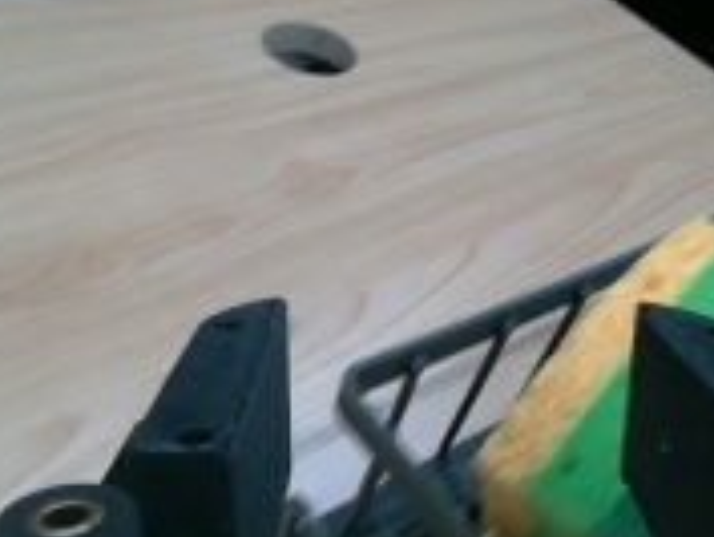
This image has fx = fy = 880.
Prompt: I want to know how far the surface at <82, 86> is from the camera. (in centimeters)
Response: 39.0 centimeters

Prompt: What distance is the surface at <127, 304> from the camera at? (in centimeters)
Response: 30.6 centimeters

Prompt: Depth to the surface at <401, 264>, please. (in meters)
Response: 0.356 meters

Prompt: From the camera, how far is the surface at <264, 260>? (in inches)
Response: 13.3 inches

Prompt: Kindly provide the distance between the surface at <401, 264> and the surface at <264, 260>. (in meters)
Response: 0.056 meters

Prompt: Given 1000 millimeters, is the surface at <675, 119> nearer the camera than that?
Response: yes

